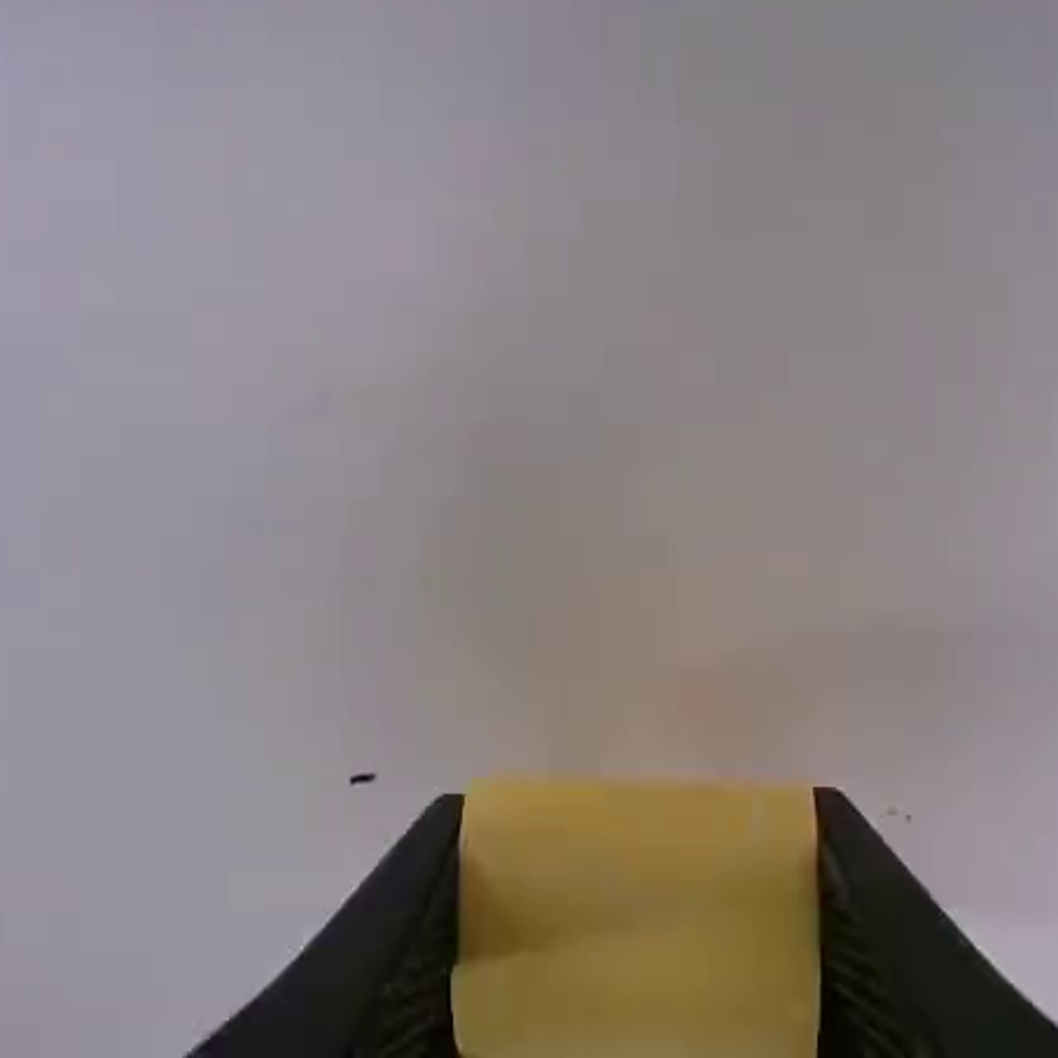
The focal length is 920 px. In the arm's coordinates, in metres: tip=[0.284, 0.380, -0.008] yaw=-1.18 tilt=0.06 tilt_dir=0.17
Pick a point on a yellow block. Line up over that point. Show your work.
Yellow block: pixel (636, 919)
Going straight down, the gripper lands at: (649, 844)
Offset right in the picture: about -0.001 m
Offset up in the picture: about 0.005 m, ignoring height (the point only appears below the landing spot because of the viewpoint)
Picture right, in the arm's axes = (cos(yaw), sin(yaw)) = (cos(-1.18), sin(-1.18)) = (0.381, -0.925)
Picture up, in the arm's axes = (-sin(yaw), cos(yaw)) = (0.925, 0.381)
Move = offset right * picture right + offset up * picture up = -0.001 * (0.381, -0.925) + 0.005 * (0.925, 0.381) = (0.004, 0.003) m
Target = tip + move = (0.284, 0.380) + (0.004, 0.003) = (0.288, 0.383) m
Distance to move = sqrt(0.004^2 + 0.003^2) = 0.005 m
Lined up already (within 0.02 m)? 0.005 < 0.02, so yes
